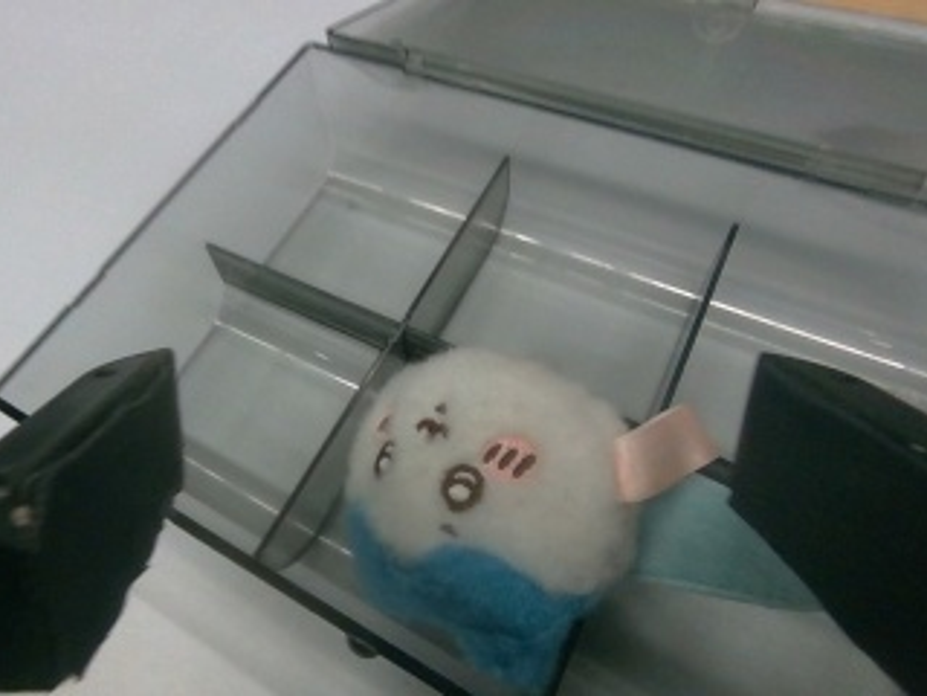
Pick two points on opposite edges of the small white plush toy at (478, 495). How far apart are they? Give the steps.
Actual span ≈ 5.7 cm
Edge pixels: (359, 424), (615, 578)
Span in the image = sqrt((615 - 359)^2 + (578 - 424)^2) = 299 px
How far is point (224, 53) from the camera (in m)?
0.252
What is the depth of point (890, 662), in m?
0.067
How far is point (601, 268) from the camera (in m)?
0.176
